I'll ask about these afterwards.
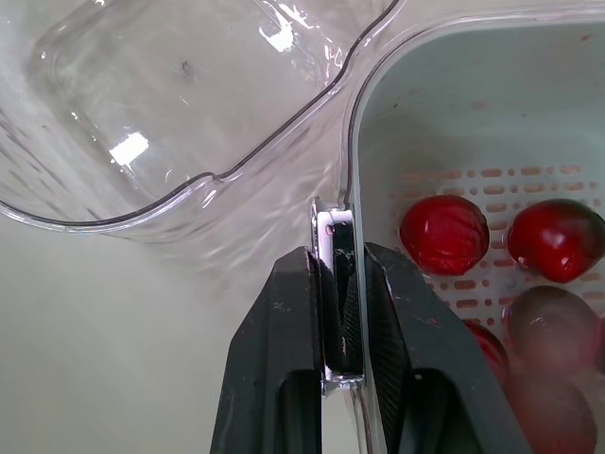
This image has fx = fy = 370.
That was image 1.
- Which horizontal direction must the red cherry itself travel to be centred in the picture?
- left
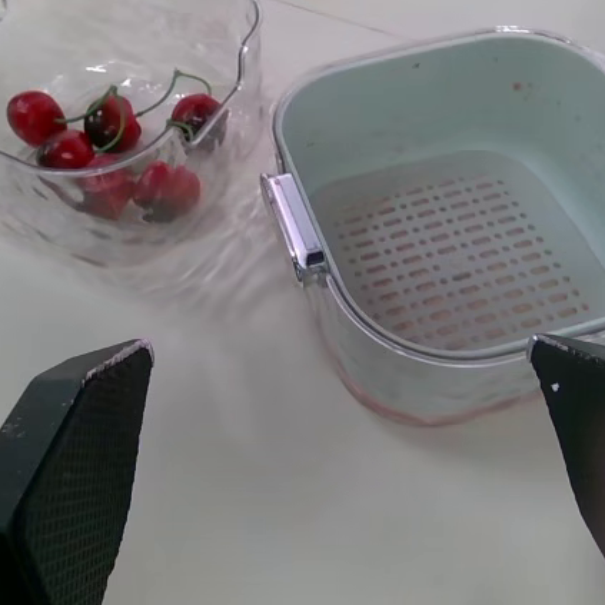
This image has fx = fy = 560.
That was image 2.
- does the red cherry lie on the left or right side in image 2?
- left
